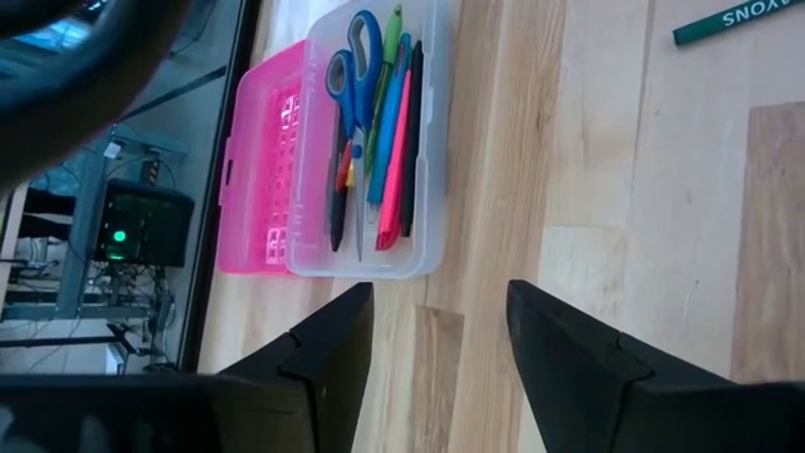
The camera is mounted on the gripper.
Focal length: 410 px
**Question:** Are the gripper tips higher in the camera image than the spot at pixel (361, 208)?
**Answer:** No.

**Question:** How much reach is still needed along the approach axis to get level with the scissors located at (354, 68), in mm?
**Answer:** Around 243 millimeters forward.

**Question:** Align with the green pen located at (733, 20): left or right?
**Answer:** From what I can see, right.

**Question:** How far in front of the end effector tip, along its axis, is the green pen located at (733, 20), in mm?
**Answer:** 107 millimeters ahead.

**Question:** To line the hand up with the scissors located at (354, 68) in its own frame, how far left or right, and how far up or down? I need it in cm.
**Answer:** Aligning the claw with the scissors located at (354, 68) in the end effector's frame takes 5.1 centimeters to the left and 6.6 centimeters up.

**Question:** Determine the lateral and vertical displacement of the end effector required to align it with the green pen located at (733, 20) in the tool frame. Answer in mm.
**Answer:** It's 137 millimeters to the right and 82 millimeters up.

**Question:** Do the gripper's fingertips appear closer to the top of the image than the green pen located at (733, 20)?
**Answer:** No.

